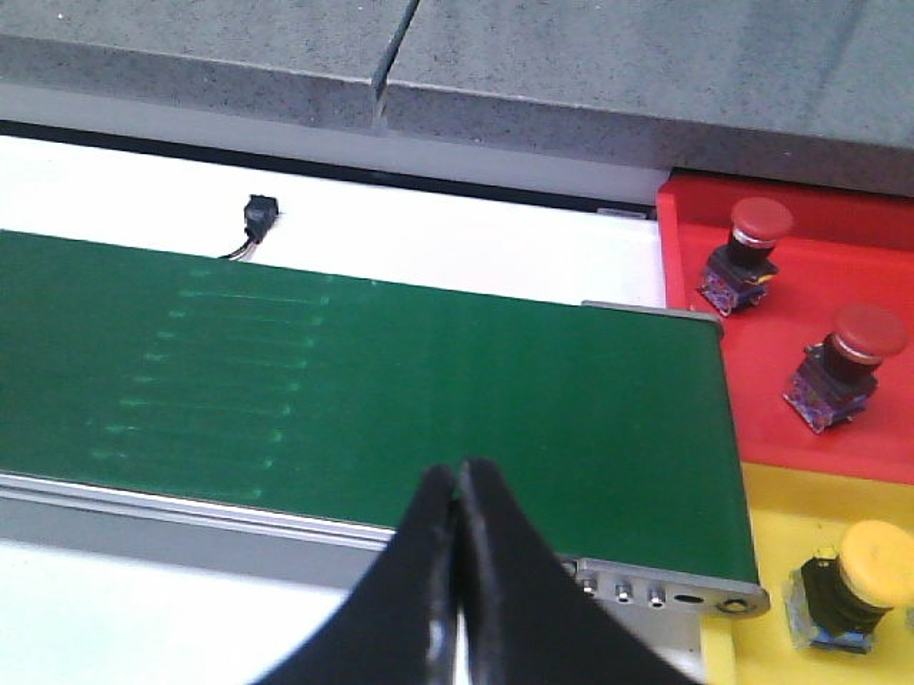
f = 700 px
Q: If the yellow button near (x=877, y=550) were pushed directly toward the centre of the photo, which way would it move in the image, right or left?
A: Left.
Q: Is the red button near (x=867, y=328) neither right of the centre nor in the exact middle of the photo?
A: No.
Q: If the image were displayed upside down on a monitor, which of the yellow button near (x=877, y=550) or the red button near (x=867, y=328) would a viewer see further up the screen?
A: The yellow button.
Q: Which side should I shove the red button near (x=867, y=328) from, right or left, so it slides out of the frame across the closer side edge?
A: Left.
